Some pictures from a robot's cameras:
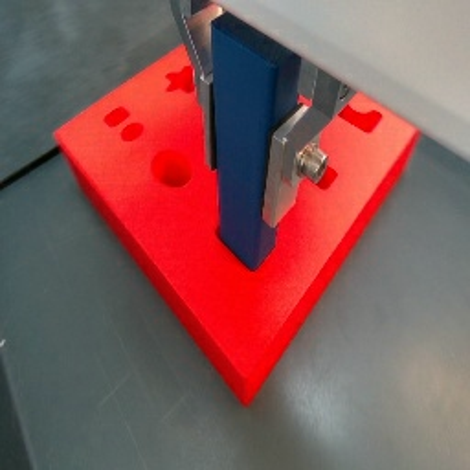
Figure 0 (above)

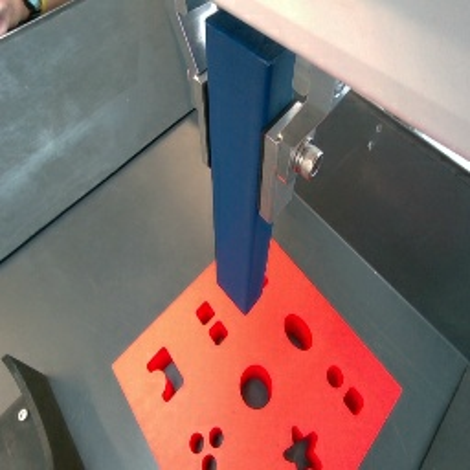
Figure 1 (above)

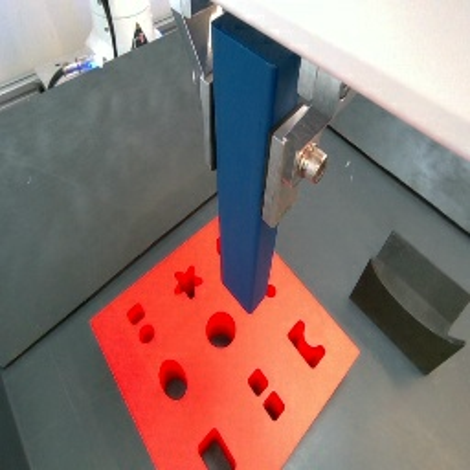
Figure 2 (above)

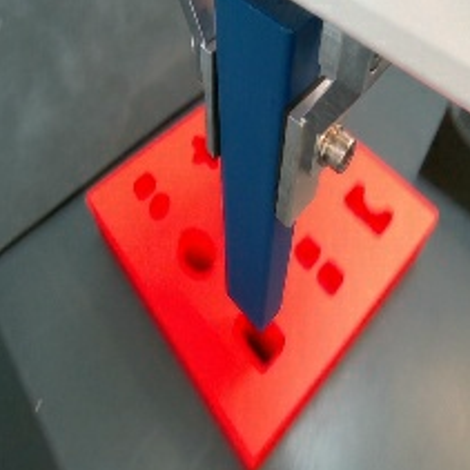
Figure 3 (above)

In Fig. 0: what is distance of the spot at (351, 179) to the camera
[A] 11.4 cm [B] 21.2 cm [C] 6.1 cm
B

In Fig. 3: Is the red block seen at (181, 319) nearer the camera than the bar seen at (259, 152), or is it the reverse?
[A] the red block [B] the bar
B

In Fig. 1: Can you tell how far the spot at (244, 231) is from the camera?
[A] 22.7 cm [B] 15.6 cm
B

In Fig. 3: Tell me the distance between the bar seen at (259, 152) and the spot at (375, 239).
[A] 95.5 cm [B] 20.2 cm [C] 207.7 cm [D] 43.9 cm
B

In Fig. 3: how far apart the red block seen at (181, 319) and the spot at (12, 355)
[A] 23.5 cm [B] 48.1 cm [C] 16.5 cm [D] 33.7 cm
C

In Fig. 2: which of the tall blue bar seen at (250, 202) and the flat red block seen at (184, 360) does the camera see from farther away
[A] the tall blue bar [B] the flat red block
B

